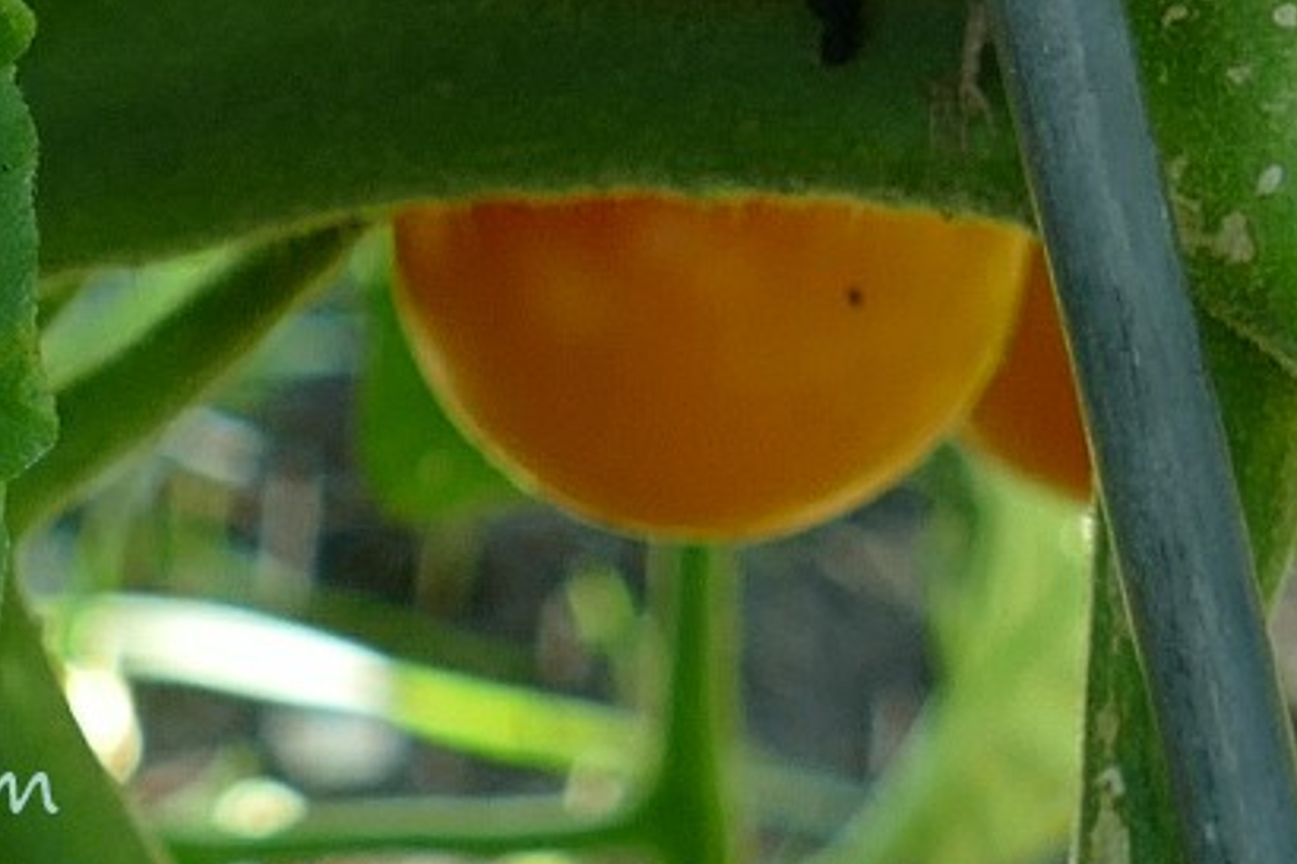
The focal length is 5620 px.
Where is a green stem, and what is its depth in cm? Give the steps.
Pixel: (476, 93)
Edge pixels: (30, 99), (953, 83)
Span in pixels = sqrt((953 - 30)**2 + (99 - 83)**2) = 923 px
Physical span ~ 3.7 cm
Distance = focal length * physical span / span in pixels = 5620 * 3.7 / 923 = 22.5 cm
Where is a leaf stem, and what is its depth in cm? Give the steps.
Pixel: (172, 365)
Edge pixels: (14, 507), (355, 226)
Span in pixels = sqrt((355 - 14)**2 + (507 - 226)**2) = 442 px
Physical span ~ 2.0 cm
Distance = focal length * physical span / span in pixels = 5620 * 2.0 / 442 = 25.4 cm
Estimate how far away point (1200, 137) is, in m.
0.190
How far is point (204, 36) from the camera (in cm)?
23.0
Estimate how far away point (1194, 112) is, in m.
0.190
